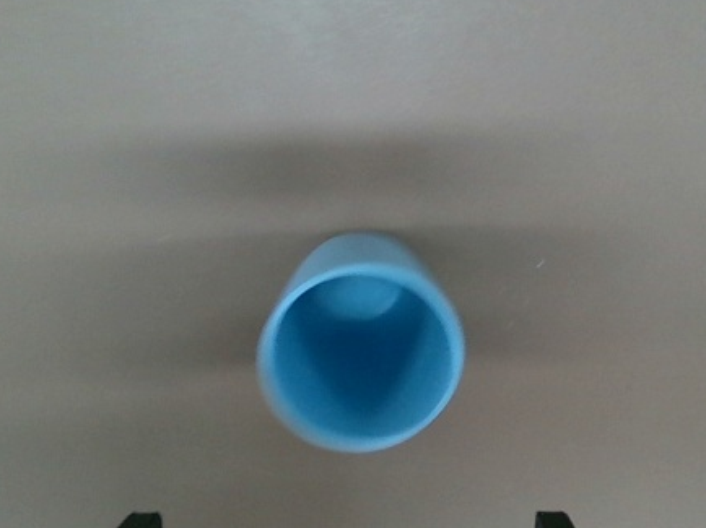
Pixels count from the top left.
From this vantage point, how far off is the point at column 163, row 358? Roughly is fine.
Approximately 34 cm
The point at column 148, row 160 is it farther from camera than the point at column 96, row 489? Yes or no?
No
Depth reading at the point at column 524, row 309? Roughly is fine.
Approximately 34 cm
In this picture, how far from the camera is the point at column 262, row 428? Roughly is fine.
Approximately 35 cm
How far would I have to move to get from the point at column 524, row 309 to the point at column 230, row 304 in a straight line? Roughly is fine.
Approximately 16 cm
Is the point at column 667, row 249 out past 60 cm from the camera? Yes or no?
No
